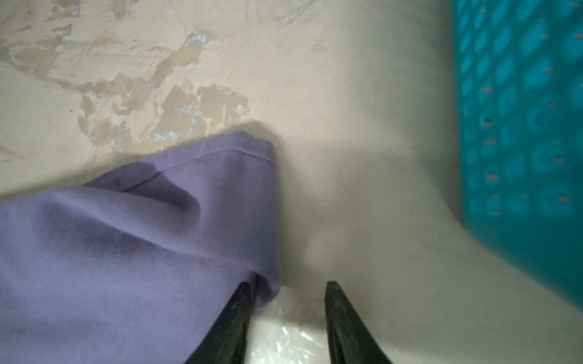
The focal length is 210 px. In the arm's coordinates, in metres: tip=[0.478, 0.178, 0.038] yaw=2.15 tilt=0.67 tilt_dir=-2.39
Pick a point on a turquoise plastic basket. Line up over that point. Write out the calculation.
Turquoise plastic basket: pixel (519, 41)
Where the gripper would land: (293, 284)
Offset right in the picture ≈ 0.077 m
Offset up in the picture ≈ 0.083 m
Picture right, in the arm's axes = (cos(yaw), sin(yaw)) = (cos(2.15), sin(2.15)) = (-0.547, 0.837)
Picture up, in the arm's axes = (-sin(yaw), cos(yaw)) = (-0.837, -0.547)
Move = offset right × picture right + offset up × picture up = 0.077 × (-0.547, 0.837) + 0.083 × (-0.837, -0.547) = (-0.112, 0.019) m
Target = tip + move = (0.478, 0.178) + (-0.112, 0.019) = (0.366, 0.197) m
Length of the move = √((-0.112)² + 0.019²) = 0.114 m
Lined up before moving (within 0.02 m)? 0.114 ≥ 0.02, so no
